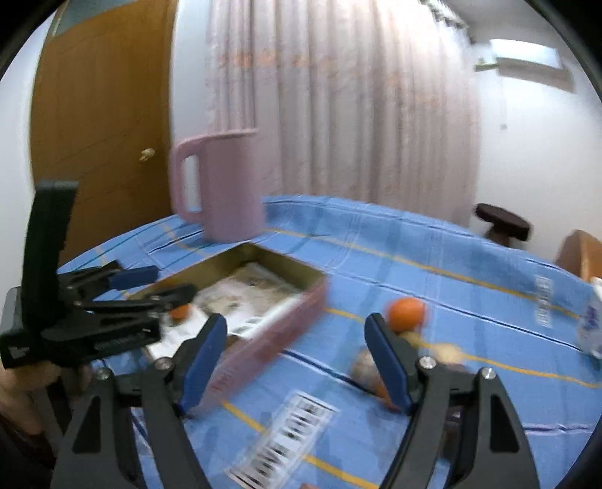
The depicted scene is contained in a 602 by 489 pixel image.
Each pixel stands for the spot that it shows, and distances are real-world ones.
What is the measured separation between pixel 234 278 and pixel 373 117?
129.8 centimetres

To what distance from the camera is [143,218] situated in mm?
926

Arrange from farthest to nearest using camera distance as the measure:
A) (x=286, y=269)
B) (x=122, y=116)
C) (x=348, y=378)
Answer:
1. (x=122, y=116)
2. (x=286, y=269)
3. (x=348, y=378)

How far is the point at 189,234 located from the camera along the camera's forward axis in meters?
0.468

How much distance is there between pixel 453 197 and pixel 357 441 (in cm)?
229.6

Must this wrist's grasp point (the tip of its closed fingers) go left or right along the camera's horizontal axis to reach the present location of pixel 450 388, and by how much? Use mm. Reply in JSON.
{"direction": "right", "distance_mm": 57}

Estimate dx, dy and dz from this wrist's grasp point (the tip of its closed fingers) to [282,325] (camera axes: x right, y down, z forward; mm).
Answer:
(-11, 24, 68)

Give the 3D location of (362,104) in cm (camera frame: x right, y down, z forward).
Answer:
(38.9, -87.3, 105.8)

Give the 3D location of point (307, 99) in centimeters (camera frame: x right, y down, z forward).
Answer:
(6.4, -75.6, 91.2)

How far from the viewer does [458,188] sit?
5.633 feet

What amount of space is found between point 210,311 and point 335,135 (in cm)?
119.0

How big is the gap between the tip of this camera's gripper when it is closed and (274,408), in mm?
92

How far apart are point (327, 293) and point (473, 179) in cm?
249.0

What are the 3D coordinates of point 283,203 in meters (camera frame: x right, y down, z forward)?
(-0.023, -0.124, 0.515)

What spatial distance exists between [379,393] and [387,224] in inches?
11.93

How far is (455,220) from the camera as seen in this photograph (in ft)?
6.201

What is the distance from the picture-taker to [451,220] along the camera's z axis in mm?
1864

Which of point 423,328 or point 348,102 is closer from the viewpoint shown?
point 423,328

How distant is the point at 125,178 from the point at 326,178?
1.036 meters

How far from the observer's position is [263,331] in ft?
0.588

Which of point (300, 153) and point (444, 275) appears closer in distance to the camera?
point (444, 275)

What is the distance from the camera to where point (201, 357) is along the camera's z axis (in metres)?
0.086

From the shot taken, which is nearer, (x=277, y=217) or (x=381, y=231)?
(x=381, y=231)

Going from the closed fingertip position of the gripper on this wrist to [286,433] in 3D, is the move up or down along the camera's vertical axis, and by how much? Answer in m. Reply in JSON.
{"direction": "down", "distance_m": 0.096}

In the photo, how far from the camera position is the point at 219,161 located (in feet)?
1.218

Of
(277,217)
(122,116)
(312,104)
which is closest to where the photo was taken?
(277,217)

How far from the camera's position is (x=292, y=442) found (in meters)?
0.129
